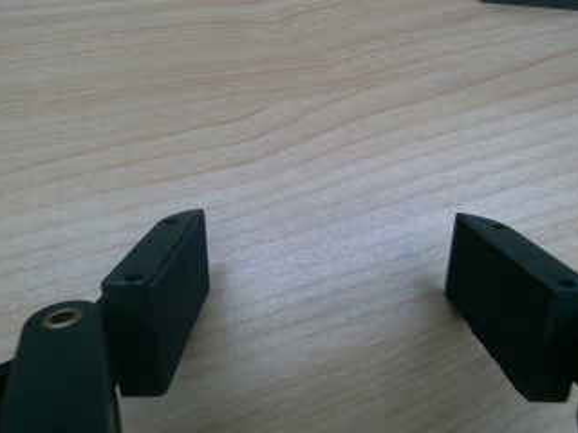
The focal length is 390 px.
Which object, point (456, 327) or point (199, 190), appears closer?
point (456, 327)

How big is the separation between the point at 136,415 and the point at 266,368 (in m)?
0.03

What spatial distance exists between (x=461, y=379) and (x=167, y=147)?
0.11 meters

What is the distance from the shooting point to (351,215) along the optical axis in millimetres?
121

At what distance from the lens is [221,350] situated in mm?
101

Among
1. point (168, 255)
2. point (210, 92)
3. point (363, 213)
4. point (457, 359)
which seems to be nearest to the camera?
point (168, 255)

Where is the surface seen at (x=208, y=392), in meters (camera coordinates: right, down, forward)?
(-0.020, 0.043, 0.096)

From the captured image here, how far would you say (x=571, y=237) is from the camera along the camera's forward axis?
118mm

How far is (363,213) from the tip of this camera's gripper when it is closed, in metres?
0.02

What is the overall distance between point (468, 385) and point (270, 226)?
68 mm

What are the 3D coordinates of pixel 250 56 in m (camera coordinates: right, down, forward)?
(-0.015, -0.063, 0.155)

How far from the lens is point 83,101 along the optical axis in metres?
0.14

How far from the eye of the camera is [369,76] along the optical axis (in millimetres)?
151

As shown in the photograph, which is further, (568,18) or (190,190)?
(568,18)

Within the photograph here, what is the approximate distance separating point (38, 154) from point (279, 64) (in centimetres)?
9.1

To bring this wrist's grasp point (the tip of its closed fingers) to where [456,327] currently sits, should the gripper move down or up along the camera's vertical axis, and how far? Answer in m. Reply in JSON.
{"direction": "down", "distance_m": 0.022}

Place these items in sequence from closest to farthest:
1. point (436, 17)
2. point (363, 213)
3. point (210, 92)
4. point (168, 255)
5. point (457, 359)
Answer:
point (168, 255), point (457, 359), point (363, 213), point (210, 92), point (436, 17)

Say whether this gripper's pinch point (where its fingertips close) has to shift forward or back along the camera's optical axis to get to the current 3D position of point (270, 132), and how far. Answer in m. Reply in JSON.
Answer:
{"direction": "forward", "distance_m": 0.023}

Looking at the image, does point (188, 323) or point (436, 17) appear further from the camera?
point (436, 17)

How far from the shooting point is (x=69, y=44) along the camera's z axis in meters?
0.16

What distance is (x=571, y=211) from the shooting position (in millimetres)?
122

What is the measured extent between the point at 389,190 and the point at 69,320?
95 millimetres

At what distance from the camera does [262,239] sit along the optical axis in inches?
4.59

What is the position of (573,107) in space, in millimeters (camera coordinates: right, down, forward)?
(106, -41, 144)

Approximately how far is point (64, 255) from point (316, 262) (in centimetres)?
7.3

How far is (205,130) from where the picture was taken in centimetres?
13.6

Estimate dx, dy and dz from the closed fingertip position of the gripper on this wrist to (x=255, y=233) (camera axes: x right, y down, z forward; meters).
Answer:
(-0.020, -0.002, 0.004)
